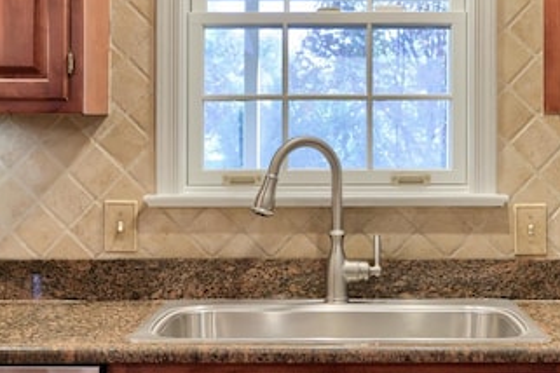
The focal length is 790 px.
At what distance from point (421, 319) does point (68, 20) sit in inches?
44.0

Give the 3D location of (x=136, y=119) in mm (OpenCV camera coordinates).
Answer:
(-378, -179, 2121)

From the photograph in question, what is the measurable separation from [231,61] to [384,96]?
435mm

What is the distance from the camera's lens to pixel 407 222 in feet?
6.81

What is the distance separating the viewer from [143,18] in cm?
211

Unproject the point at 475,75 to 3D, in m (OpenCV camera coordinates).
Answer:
(0.52, -0.30, 2.07)

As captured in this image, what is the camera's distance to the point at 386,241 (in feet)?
6.83

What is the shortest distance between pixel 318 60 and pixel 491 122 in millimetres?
504

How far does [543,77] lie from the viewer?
2048 mm

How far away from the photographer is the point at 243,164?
218cm

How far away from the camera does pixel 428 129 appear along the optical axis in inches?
84.8

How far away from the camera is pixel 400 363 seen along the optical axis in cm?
151

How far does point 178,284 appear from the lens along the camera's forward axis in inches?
82.5

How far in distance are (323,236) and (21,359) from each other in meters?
0.84

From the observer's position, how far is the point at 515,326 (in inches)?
70.8

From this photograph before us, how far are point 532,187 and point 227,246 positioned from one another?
83 centimetres

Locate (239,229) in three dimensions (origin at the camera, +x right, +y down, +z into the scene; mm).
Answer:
(-105, 114, 2104)

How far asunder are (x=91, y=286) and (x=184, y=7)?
780 millimetres
